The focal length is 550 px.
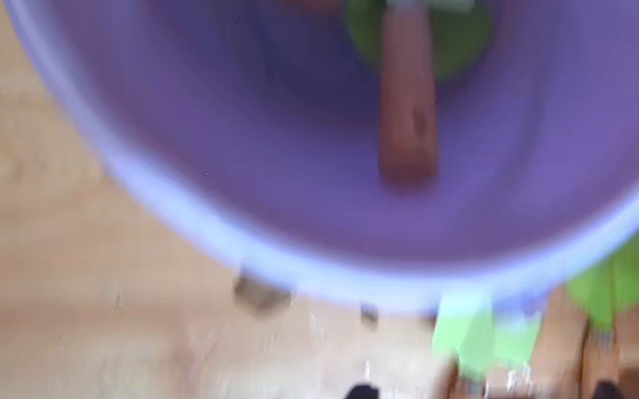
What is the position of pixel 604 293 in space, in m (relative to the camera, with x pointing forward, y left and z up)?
(0.341, -0.185, -0.060)

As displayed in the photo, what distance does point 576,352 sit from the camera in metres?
0.353

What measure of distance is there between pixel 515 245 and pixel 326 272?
54mm

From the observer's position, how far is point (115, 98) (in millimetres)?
146

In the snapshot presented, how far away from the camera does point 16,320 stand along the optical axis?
1.059 ft

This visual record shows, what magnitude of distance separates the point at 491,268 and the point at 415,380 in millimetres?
215

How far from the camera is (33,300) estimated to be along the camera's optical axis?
32.2 cm

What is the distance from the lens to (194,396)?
337mm

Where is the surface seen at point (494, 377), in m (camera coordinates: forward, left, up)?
(0.351, -0.111, -0.105)

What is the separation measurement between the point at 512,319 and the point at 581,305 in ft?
0.165

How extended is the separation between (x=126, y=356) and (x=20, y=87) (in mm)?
133

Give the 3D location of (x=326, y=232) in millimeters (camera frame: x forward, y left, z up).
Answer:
(157, -3, -8)

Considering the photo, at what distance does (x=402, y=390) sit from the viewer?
1.139 ft

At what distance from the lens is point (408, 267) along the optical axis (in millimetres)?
149

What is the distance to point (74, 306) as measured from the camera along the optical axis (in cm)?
32.3

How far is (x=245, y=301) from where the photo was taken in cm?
33.0
